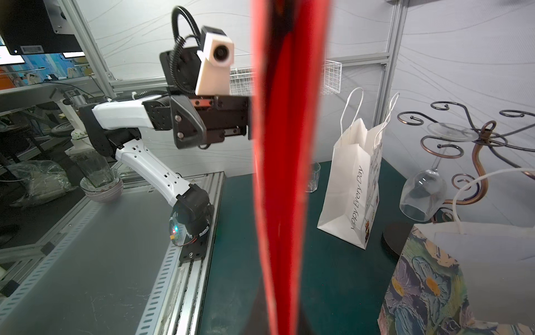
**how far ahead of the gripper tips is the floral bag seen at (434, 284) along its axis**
8.6 cm

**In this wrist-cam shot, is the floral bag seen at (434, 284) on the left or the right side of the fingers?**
right

